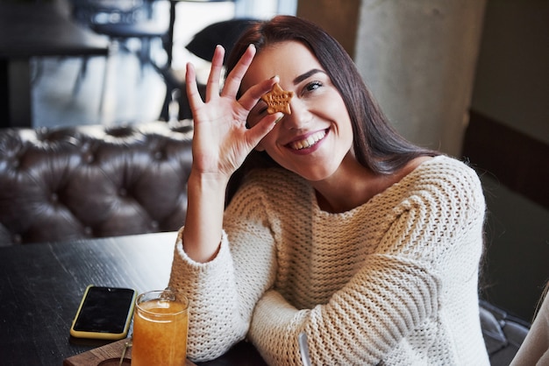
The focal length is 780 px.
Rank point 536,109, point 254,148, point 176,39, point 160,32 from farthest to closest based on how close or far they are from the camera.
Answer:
1. point 176,39
2. point 160,32
3. point 536,109
4. point 254,148

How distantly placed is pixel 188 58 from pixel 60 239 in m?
4.13

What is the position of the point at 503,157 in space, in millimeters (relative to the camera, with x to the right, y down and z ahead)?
(799, -90, 2732)

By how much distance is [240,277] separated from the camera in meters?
1.54

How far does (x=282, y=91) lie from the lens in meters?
1.40

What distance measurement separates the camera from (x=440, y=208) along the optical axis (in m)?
1.36

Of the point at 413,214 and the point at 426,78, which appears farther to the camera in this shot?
the point at 426,78

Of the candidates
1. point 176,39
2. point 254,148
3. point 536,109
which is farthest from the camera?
point 176,39

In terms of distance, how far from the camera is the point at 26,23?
4.06 metres

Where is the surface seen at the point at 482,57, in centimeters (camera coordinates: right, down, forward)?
(73, -44, 276)

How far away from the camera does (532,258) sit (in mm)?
2619

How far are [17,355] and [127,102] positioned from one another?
4295mm

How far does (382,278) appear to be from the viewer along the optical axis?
52.5 inches

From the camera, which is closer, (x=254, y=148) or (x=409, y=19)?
(x=254, y=148)

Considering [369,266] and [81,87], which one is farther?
[81,87]

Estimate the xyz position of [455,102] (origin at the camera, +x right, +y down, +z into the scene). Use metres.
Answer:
(0.65, -0.29, 2.80)

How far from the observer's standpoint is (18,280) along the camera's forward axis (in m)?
1.62

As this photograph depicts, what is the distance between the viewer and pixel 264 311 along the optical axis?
1.50 metres

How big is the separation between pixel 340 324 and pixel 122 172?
141 centimetres

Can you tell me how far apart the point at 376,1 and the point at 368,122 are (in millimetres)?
1113

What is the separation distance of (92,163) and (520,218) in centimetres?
144

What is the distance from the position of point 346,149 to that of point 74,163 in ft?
4.14

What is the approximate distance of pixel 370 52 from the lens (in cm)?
259
